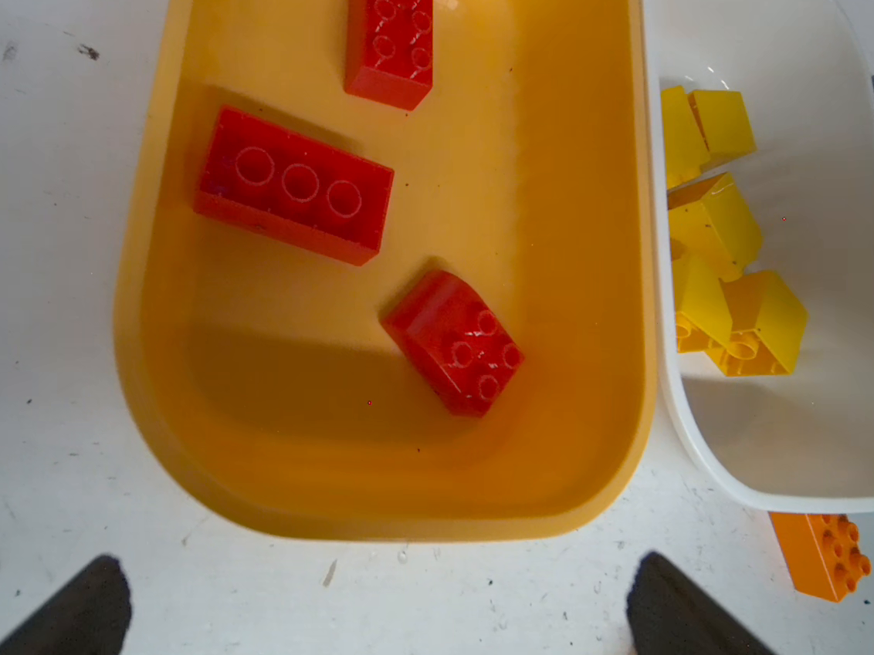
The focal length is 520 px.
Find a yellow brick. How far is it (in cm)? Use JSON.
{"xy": [720, 113], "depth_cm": 26.5}
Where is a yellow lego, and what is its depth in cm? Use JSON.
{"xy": [715, 228], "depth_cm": 24.8}
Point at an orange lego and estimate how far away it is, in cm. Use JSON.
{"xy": [828, 563], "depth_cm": 25.8}
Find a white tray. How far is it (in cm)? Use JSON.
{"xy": [807, 440], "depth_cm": 25.8}
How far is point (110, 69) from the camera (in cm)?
18.5
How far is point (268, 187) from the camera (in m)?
0.174
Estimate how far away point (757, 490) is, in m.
0.189
